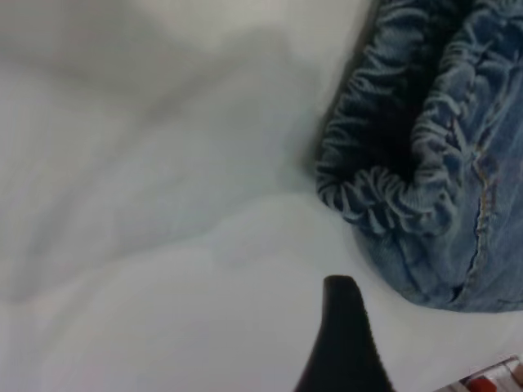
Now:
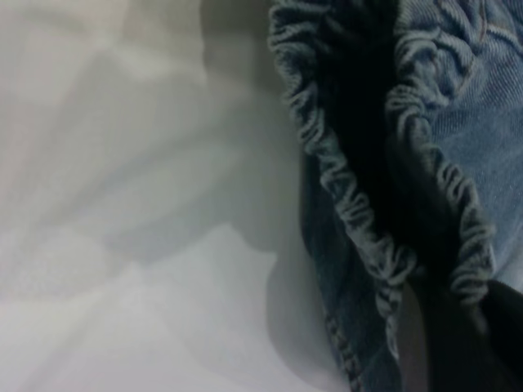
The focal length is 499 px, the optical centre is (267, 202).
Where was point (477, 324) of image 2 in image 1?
on the gripper
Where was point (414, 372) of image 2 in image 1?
on the gripper
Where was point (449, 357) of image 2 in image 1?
on the gripper
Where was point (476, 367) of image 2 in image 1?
on the gripper
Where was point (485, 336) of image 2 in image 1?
on the gripper
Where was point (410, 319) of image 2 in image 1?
on the gripper
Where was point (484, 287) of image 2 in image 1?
moved
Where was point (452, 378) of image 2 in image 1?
on the gripper
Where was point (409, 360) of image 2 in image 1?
on the gripper
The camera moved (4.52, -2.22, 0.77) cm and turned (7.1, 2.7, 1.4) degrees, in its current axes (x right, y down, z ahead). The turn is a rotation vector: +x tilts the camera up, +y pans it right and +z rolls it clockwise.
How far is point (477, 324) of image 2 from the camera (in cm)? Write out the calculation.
Same point in image 1: it moves with the camera, so can't triangulate
Estimated depth ≈ 10.5 cm
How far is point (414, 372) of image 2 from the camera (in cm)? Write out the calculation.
Same point in image 1: it moves with the camera, so can't triangulate
Estimated depth ≈ 11.2 cm
